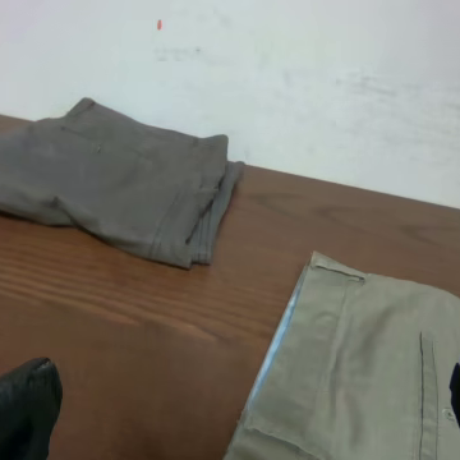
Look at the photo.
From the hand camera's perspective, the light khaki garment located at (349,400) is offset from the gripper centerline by 16.4 cm down.
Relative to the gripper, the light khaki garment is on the right.
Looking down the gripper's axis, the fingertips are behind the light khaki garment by 13.9 cm.
